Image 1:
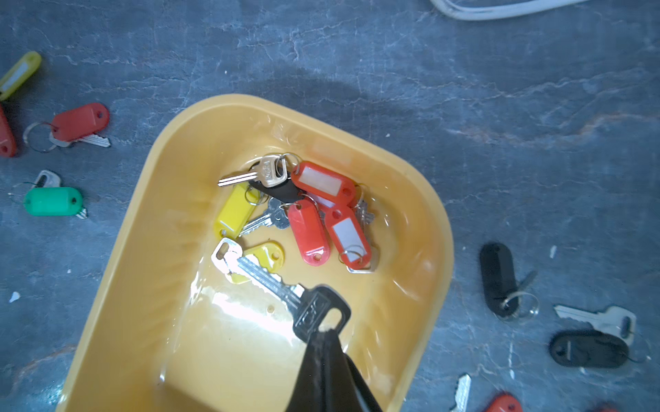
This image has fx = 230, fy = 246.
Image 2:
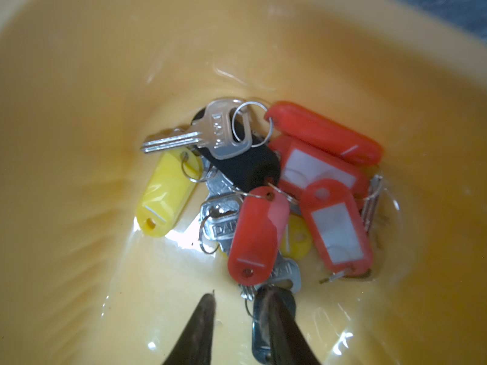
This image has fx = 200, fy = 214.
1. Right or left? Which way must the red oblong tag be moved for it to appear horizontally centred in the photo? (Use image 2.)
Left.
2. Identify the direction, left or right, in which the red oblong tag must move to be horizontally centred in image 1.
Right.
